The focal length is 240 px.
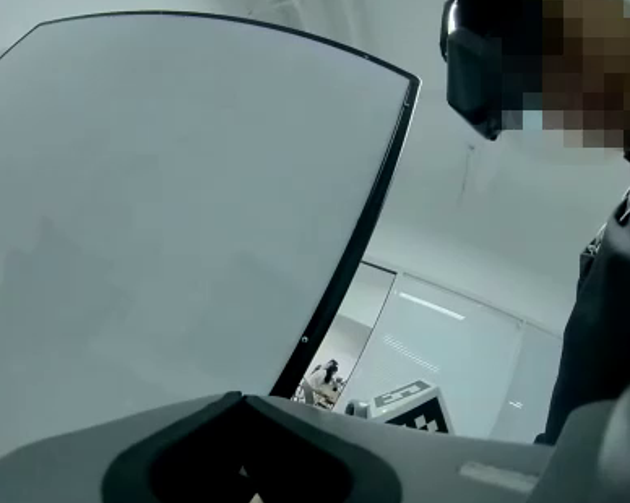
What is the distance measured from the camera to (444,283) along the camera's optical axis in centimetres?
243.0

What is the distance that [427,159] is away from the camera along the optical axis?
277.1 centimetres

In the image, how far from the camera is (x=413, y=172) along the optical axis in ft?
9.793

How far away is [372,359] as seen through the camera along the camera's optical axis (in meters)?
2.265

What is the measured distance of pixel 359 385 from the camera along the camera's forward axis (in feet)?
7.119

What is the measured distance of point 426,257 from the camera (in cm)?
262.7

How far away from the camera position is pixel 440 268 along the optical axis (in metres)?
2.521

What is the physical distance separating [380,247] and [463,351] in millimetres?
1339

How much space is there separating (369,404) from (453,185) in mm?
3187

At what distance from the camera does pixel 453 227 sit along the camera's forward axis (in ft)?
8.799

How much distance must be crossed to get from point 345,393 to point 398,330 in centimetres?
78.7

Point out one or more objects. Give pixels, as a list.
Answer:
- whiteboard (143, 223)

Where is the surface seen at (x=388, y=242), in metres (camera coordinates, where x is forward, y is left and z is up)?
(2.848, -0.831, 0.105)

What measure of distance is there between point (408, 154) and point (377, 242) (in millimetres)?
1073

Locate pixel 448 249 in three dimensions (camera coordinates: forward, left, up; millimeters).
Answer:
(2591, -1410, 43)
